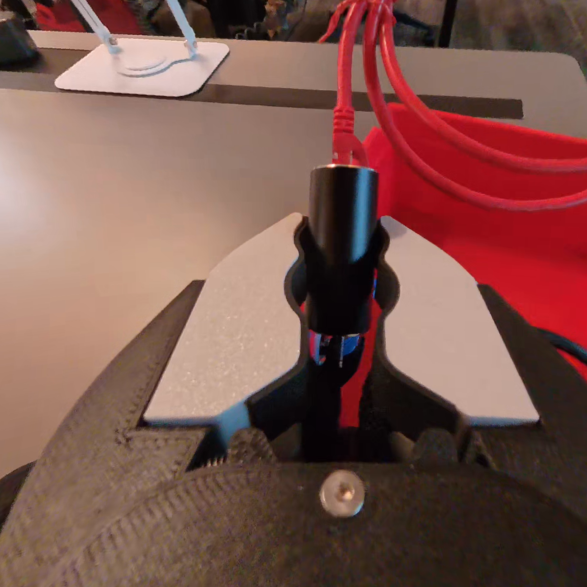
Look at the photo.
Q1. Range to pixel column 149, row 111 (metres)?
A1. 0.491 m.

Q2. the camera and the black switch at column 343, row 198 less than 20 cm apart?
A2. Yes.

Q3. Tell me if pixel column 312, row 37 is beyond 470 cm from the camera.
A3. No.

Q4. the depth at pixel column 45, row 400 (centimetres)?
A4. 30.1 cm.

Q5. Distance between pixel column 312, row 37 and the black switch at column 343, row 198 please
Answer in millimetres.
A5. 2431 mm.

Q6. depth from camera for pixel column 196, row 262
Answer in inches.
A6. 13.7 in.

